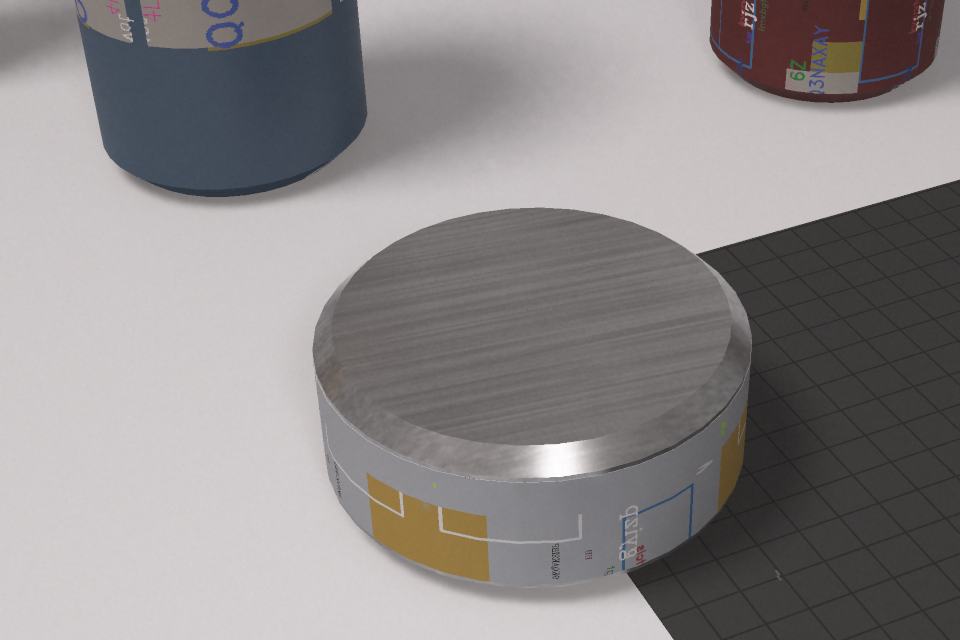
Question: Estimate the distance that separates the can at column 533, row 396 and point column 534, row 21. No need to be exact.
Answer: Approximately 23 centimetres.

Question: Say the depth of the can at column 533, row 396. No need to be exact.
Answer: Approximately 29 centimetres.

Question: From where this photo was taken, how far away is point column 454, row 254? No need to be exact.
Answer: Approximately 33 centimetres.

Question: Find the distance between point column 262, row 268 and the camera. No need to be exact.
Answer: Approximately 39 centimetres.

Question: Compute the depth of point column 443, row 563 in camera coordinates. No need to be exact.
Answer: Approximately 30 centimetres.

